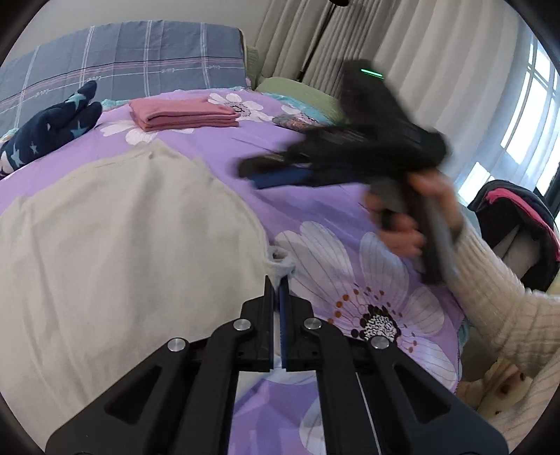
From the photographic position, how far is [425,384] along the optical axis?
0.138 feet

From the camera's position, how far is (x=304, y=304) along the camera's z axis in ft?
0.33

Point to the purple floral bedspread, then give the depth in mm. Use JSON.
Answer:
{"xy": [315, 210], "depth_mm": 248}

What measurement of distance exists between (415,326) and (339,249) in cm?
12.0

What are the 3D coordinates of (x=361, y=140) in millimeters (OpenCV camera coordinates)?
(51, -53, 118)

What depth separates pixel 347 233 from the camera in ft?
0.79

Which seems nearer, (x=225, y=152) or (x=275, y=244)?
(x=275, y=244)

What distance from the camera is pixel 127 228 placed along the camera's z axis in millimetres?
151

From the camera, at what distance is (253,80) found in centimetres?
117.3

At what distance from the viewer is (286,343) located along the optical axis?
7.6 centimetres

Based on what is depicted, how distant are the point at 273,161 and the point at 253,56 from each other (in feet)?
4.54

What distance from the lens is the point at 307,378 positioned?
12.1 centimetres

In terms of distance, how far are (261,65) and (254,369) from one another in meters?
1.68

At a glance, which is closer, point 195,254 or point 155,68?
point 195,254

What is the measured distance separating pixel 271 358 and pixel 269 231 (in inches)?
5.54

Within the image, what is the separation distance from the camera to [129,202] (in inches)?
6.79

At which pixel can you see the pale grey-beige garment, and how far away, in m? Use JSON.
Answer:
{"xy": [123, 238], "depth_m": 0.143}

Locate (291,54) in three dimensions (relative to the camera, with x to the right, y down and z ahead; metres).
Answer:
(0.084, -1.116, 1.062)

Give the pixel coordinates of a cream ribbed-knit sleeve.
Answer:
(497, 298)

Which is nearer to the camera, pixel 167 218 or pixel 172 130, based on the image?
pixel 167 218
